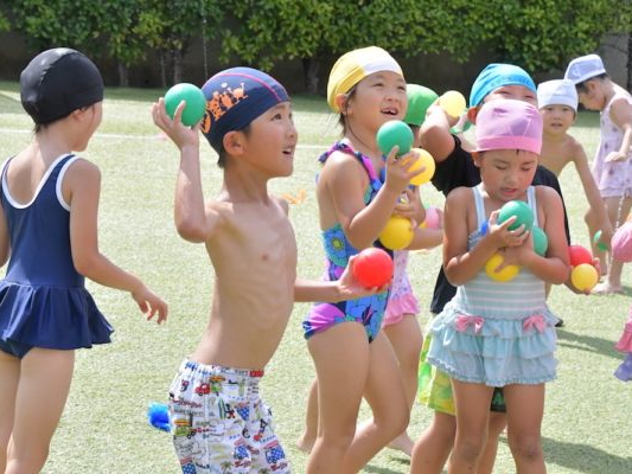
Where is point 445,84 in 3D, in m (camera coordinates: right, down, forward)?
(2.84, -3.35, 37.29)

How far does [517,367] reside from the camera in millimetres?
6135

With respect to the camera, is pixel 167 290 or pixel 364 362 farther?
pixel 167 290

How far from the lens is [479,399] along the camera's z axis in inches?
243

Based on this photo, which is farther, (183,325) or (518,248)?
(183,325)

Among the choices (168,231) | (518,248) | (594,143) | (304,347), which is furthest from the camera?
(594,143)

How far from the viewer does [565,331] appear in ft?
38.1

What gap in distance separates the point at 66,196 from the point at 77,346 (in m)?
0.51

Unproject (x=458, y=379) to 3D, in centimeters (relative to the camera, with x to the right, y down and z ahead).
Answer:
(52, 52, 620)

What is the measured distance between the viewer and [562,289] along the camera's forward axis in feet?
44.9

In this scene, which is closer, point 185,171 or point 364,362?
point 185,171

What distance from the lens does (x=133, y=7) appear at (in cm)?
3191

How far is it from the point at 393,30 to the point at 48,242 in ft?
93.9

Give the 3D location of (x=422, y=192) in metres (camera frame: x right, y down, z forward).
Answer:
(1.24, -0.52, 19.68)

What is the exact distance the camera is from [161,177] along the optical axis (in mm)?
18957

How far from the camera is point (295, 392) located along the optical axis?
9.00m

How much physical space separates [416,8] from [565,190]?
13.8 meters

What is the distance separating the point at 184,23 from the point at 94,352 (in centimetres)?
2313

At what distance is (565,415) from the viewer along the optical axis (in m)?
8.89

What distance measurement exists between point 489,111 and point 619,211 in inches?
344

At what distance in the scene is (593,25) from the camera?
35.1 m

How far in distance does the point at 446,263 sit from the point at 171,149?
15704 millimetres

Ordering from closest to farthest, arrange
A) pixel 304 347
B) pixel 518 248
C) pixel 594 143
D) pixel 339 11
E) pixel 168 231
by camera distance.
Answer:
pixel 518 248, pixel 304 347, pixel 168 231, pixel 594 143, pixel 339 11
